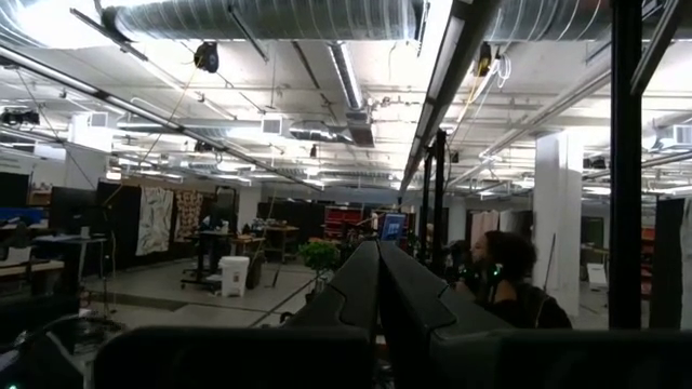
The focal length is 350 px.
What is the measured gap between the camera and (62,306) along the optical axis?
2679mm

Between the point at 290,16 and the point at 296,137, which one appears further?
the point at 296,137

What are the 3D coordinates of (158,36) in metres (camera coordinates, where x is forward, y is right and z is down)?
(2.546, -1.394, -1.185)

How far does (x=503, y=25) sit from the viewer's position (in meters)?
2.11

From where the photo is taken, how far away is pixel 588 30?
2.10 m

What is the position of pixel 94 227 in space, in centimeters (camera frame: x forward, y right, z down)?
(350.0, -256.2, 30.4)

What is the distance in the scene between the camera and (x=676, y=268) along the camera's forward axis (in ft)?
8.90

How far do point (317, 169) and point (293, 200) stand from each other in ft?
2.05

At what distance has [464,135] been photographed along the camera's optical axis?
5195mm

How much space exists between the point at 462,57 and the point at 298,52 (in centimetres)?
206.5

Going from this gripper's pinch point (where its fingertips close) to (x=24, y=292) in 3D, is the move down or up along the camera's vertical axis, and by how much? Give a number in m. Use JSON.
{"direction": "down", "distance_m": 0.767}

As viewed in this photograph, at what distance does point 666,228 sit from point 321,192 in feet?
13.56

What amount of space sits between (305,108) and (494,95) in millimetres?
2495

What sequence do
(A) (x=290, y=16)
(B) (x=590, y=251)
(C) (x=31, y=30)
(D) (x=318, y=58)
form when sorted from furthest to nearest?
1. (B) (x=590, y=251)
2. (D) (x=318, y=58)
3. (C) (x=31, y=30)
4. (A) (x=290, y=16)

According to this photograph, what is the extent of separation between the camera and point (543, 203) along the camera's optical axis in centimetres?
470.1

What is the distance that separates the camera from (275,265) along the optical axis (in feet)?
18.59

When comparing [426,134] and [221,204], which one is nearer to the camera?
[426,134]

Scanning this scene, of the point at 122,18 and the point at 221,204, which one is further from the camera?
the point at 221,204

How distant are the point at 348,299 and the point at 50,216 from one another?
4.33 metres

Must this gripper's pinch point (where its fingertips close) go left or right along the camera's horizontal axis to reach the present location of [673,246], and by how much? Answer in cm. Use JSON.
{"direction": "right", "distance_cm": 260.0}

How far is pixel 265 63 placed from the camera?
374.4 cm

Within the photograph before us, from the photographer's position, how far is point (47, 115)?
16.060 ft

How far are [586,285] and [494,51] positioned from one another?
3840 mm

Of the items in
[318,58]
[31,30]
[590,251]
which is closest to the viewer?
[31,30]

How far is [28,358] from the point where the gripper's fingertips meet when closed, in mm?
406

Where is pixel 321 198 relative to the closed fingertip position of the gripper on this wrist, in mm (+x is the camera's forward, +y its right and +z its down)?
(5509, -434, -5)

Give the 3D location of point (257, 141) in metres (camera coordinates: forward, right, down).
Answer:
(5.586, -1.441, -0.900)
